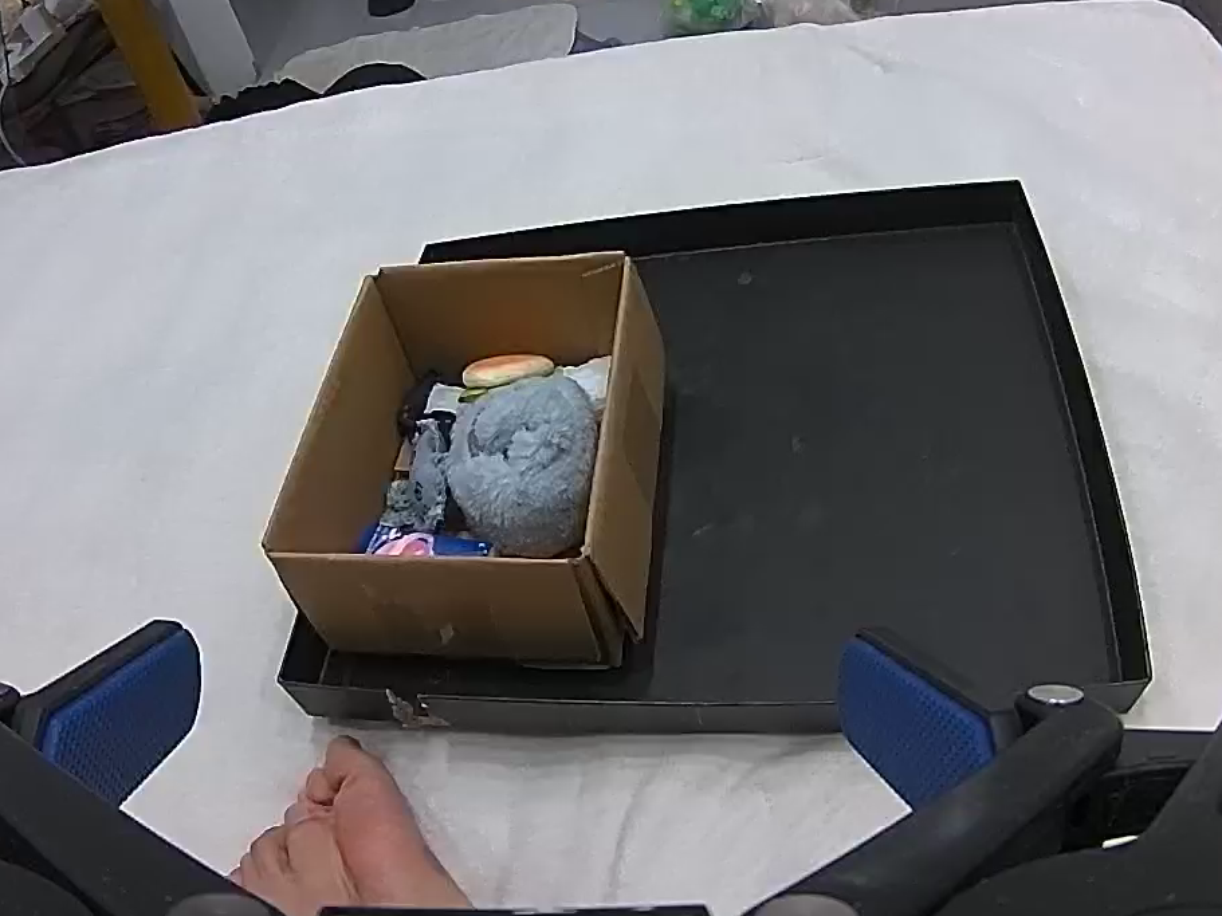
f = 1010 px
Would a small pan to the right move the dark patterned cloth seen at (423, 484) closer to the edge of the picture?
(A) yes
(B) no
(A)

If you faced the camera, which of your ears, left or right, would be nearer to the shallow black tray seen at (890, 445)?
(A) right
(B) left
(B)

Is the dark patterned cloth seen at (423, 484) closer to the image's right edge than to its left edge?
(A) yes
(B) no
(B)

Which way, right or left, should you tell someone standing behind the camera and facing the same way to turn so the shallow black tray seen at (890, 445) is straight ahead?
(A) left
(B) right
(B)

